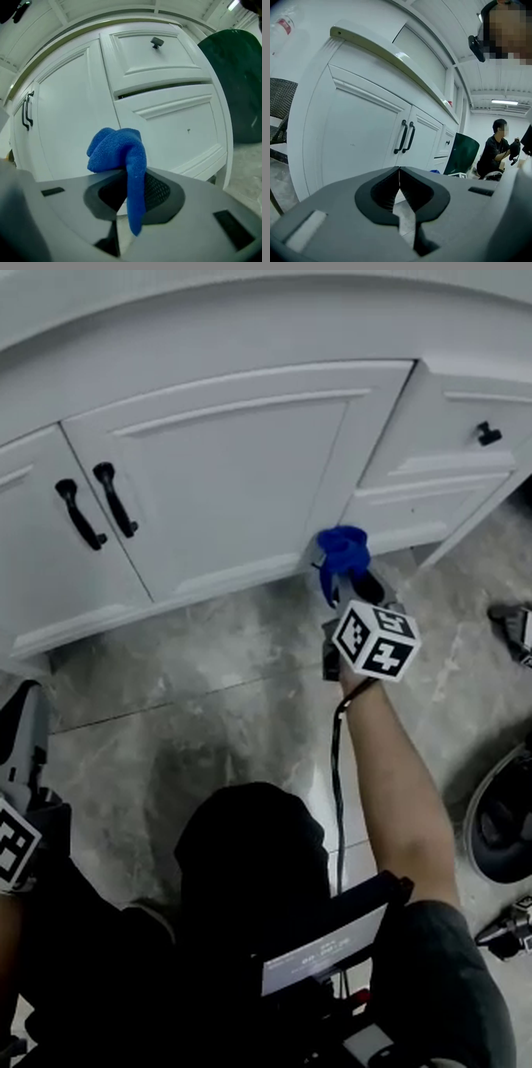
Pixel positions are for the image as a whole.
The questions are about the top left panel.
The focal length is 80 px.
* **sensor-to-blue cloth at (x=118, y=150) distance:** 3.2 inches
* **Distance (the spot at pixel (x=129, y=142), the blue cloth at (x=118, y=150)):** 0.6 inches
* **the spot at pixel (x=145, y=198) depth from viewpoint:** 3.3 inches
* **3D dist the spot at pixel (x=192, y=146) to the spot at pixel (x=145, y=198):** 6.1 inches
